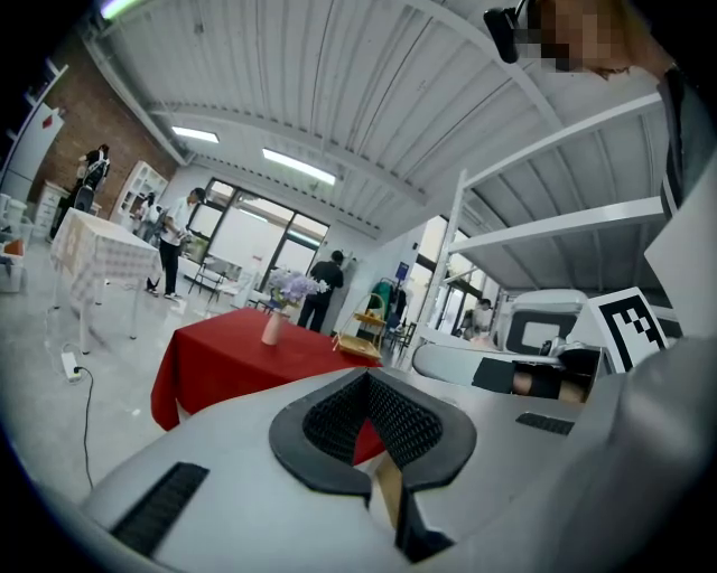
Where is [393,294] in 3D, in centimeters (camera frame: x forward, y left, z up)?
(386.4, -73.8, -22.5)

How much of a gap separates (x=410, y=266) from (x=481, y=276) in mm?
3382

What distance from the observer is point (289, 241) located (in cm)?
370.6

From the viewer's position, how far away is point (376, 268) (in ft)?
13.298

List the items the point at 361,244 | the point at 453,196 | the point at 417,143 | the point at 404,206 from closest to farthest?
the point at 417,143 < the point at 453,196 < the point at 404,206 < the point at 361,244

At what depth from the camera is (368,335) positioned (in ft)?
12.253

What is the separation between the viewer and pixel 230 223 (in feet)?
10.751

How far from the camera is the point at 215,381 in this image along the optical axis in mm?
337

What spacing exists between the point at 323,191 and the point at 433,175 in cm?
223.5

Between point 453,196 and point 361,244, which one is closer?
point 453,196

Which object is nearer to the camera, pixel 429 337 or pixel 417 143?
pixel 429 337

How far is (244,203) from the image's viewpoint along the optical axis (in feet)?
11.045

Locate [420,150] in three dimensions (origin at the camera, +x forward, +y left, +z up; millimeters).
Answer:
(1614, -687, 1582)

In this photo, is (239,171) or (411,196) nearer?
(411,196)

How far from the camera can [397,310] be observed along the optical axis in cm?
380.0

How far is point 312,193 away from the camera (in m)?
3.392

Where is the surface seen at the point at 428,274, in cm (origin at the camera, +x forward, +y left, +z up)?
(478.2, -195.9, 30.9)

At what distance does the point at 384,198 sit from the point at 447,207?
44.93 inches

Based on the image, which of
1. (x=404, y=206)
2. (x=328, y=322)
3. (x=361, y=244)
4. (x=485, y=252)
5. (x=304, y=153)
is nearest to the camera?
(x=485, y=252)

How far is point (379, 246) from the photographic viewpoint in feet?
13.398

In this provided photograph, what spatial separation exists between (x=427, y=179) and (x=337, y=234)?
233.3 cm

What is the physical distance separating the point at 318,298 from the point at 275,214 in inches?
99.79

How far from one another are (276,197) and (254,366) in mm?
4288
